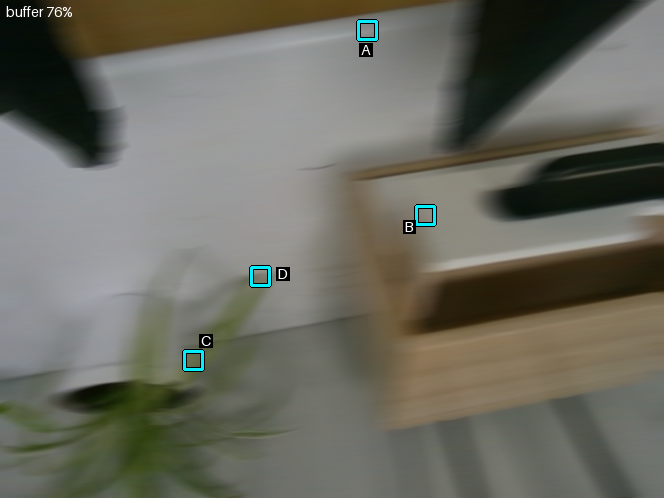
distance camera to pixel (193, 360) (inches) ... 20.7
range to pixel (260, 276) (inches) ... 24.3
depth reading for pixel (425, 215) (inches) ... 11.6
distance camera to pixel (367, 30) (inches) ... 14.0
